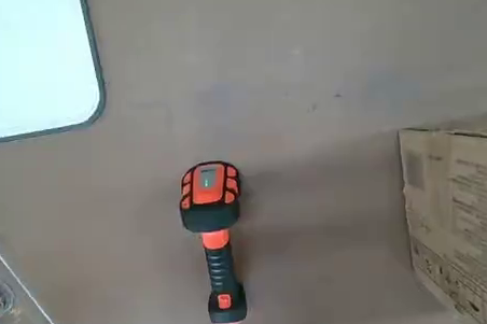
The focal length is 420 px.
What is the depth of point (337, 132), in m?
0.53
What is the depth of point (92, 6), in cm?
50.9
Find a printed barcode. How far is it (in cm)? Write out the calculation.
Position in the image: (414, 160)
Opposite edges: (413, 151), (415, 187)
Size in pixels = √((415 - 413)² + (187 - 151)²) = 36 px
Physical size ≈ 4.2 cm
Depth = focal length · physical size / size in pixels = 420 · 4.2 / 36 = 49.0 cm
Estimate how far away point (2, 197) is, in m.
0.57
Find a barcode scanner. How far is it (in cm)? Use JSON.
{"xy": [210, 187], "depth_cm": 48.1}
